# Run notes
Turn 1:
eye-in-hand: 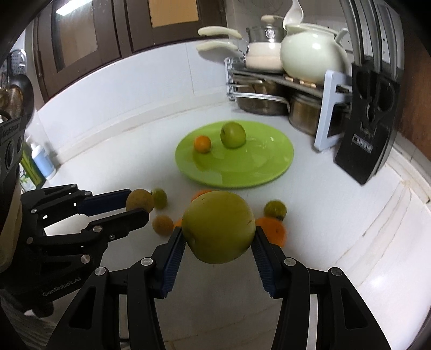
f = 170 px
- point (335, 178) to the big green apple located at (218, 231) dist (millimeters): 260
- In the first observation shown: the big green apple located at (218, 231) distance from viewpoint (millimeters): 90
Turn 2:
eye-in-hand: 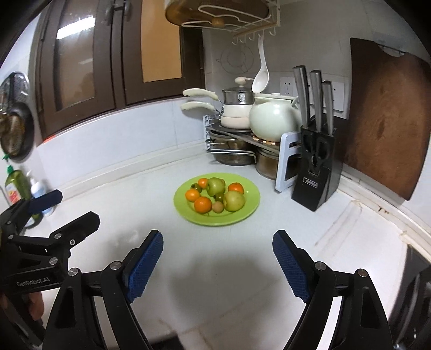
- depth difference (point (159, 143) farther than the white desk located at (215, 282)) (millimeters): 377
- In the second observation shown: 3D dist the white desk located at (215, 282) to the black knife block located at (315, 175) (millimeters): 319
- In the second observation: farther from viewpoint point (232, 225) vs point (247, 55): point (247, 55)
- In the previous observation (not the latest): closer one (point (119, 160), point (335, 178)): point (335, 178)
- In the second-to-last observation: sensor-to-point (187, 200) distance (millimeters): 243
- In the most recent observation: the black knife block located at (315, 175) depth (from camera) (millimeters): 347
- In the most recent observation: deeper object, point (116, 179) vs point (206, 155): point (206, 155)
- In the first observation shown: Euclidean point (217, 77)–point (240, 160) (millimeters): 405
